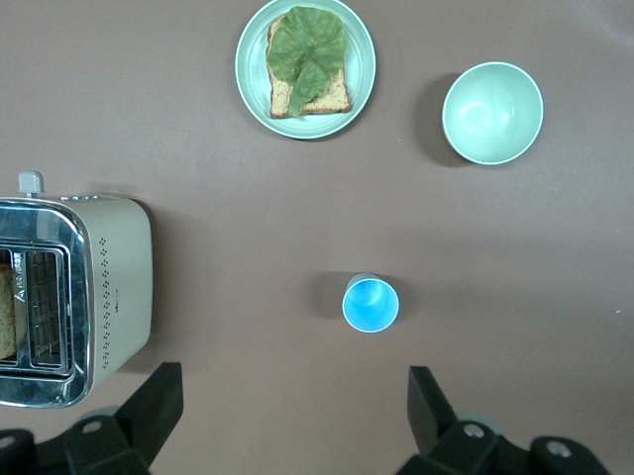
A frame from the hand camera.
Input: Suppose the cup were carried across to the other side of the gripper. Would the gripper then be to the right of it, as the camera sees it?
(a) yes (b) no
Output: a
Input: To make the cup's bounding box enclose the toaster as well, do you extend it on the left or right side?
(a) left (b) right
Output: a
Input: Which half of the frame is the worse place to drop a tool that must not touch the toaster, left or right?
(a) right (b) left
Output: b
